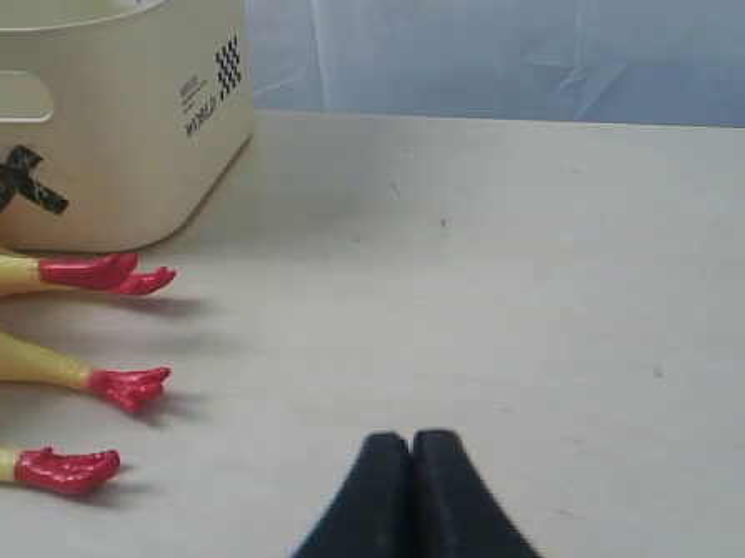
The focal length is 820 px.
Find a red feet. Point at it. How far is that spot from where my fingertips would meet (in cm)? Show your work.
Where the fingertips would meet: pixel (421, 501), depth ≈ 12.0 cm
Red feet: pixel (65, 472), depth ≈ 34.1 cm
Ahead = object depth - fingertip depth = 34.1 - 12.0 = 22.1 cm
Right of the fingertips ≈ -14.3 cm
Down from the fingertips ≈ 4.9 cm
Distance = √(ahead² + right² + down²) = √(22.1² + (-14.3)² + 4.9²) = 26.8 cm
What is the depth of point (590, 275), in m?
0.470
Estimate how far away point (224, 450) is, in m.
0.365
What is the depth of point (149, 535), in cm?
32.8
